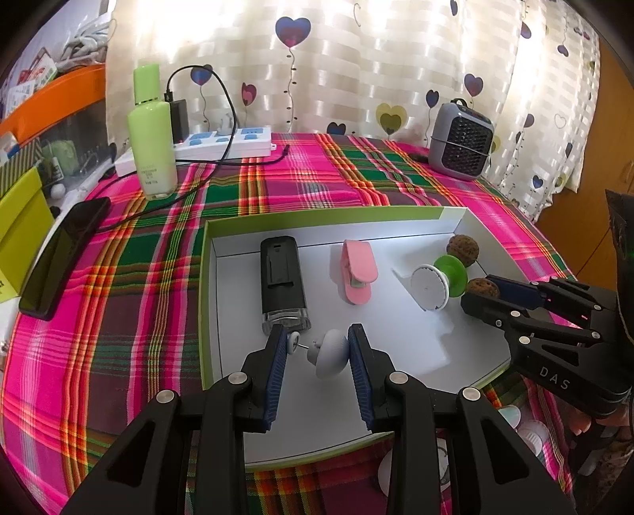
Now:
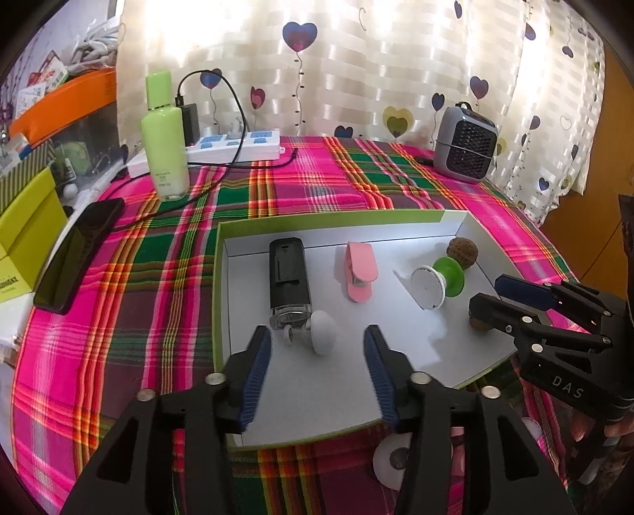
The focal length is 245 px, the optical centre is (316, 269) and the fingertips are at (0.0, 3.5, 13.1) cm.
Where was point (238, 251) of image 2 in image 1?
[227, 251]
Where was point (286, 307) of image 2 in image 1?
[280, 312]
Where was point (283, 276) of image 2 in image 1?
[275, 277]
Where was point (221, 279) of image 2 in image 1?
[208, 281]
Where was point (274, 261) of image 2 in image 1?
[266, 262]
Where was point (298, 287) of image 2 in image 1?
[292, 290]
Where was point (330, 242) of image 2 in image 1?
[325, 240]
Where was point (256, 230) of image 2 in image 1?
[246, 229]
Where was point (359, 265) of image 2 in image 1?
[357, 265]
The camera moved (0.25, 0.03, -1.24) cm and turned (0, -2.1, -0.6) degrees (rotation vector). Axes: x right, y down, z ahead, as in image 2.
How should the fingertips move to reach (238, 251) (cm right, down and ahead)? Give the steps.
In image 1: (227, 251)
Lens distortion: small
Without the rotation = (227, 251) rotated by (0, 2.1, 0.6) degrees = (237, 250)
Parallax in x = 237 − 238 = -1 px, too small to triangulate
Depth by eye ≈ 18.8 cm
Right of the camera ≈ -6.2 cm
Down from the camera ≈ -1.4 cm
From the fingertips = (right, down, depth) − fingertips = (-6.2, -1.4, 18.8) − (0.0, 3.5, 13.1) = (-6.2, -4.9, 5.7) cm
Is that point where the fingertips would close? no
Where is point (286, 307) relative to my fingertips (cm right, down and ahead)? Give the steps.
In image 1: (280, 312)
Lens distortion: small
Without the rotation = (280, 312) rotated by (0, 2.1, 0.6) degrees = (289, 311)
Parallax in y = 311 − 307 = 4 px, too small to triangulate
Depth by eye ≈ 14.2 cm
Right of the camera = (x − centre x) × depth ÷ focal length = (286 − 316) × 14.2 ÷ 245 = -1.7 cm
Down from the camera = (y − centre y) × depth ÷ focal length = (307 − 269) × 14.2 ÷ 245 = 2.2 cm
From the fingertips = (right, down, depth) − fingertips = (-1.7, 2.2, 14.2) − (0.0, 3.5, 13.1) = (-1.7, -1.3, 1.1) cm
Is that point where the fingertips would close? maybe
